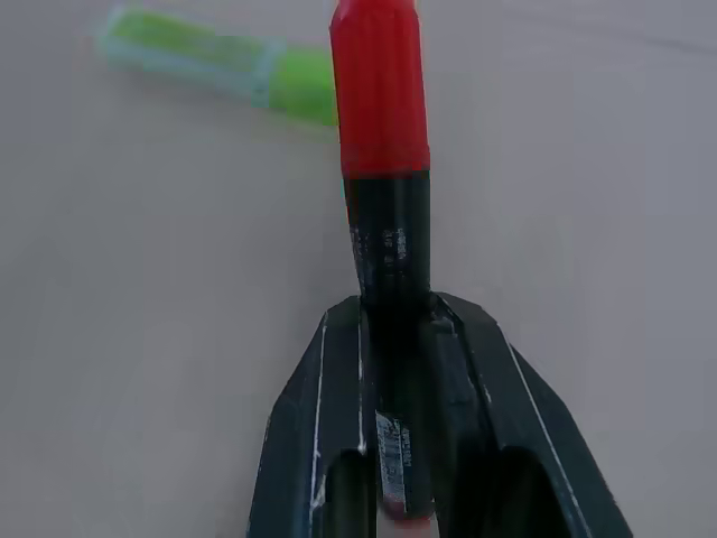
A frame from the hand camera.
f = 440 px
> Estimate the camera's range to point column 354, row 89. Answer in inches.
3
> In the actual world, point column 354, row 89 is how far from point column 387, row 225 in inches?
1
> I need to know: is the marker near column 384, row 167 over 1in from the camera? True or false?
True
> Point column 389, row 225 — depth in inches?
3
